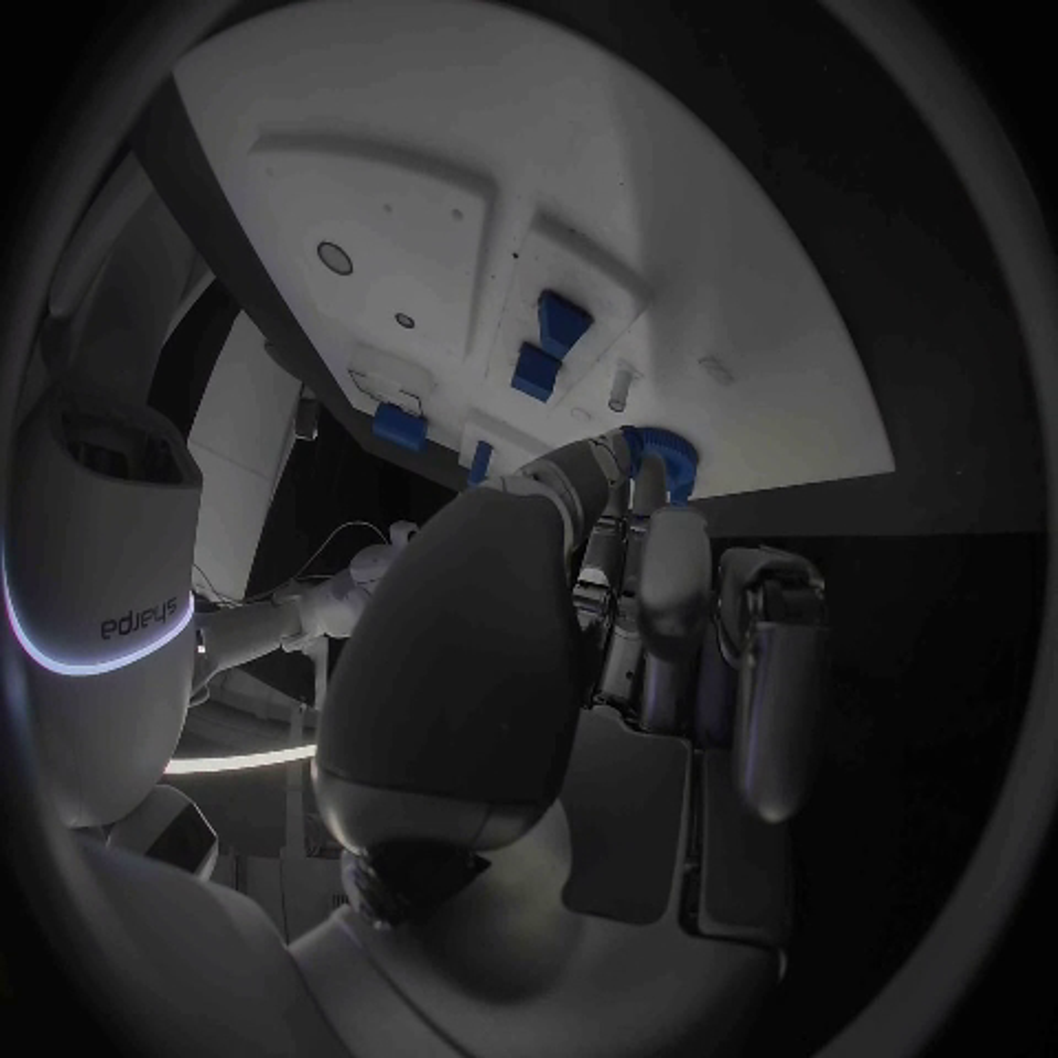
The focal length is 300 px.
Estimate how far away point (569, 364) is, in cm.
14.9
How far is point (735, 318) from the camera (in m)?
0.092
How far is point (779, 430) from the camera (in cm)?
13.2
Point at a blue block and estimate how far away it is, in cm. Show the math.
Pixel: (563, 325)
Opposite edges: (539, 308), (575, 340)
Apparent size = sqrt((575 - 539)^2 + (340 - 308)^2) = 48 px
True size: about 1.8 cm
Distance from the camera = focal length * true size / apparent size = 300 * 1.8 / 48 = 11.2 cm
